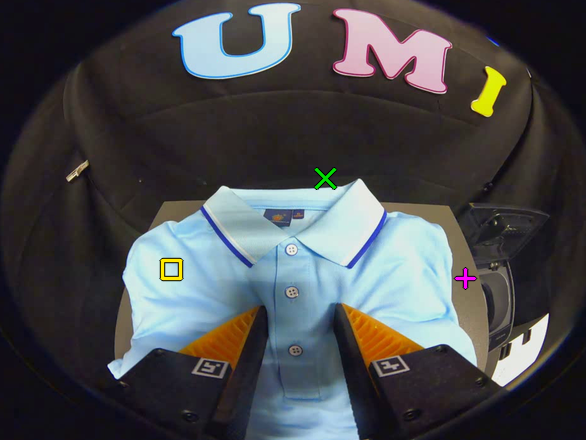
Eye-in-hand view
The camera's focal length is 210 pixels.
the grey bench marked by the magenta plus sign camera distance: 152 millimetres.
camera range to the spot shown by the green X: 769 millimetres.
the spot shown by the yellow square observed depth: 151 millimetres.
